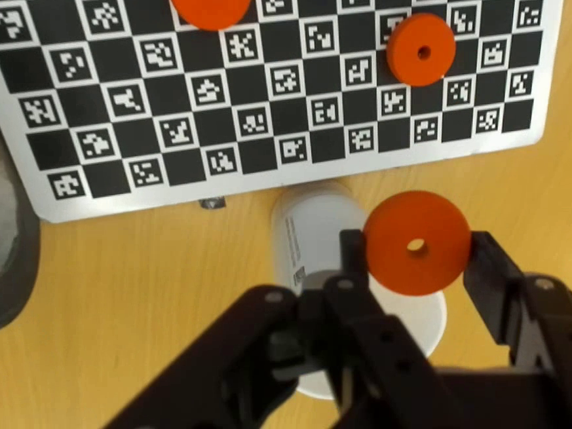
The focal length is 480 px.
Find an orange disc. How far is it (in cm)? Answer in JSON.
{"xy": [416, 230], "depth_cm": 16.0}
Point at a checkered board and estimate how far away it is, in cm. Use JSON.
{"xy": [160, 112], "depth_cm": 24.4}
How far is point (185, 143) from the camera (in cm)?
25.4
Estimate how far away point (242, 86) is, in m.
0.248
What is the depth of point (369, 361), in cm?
8.9
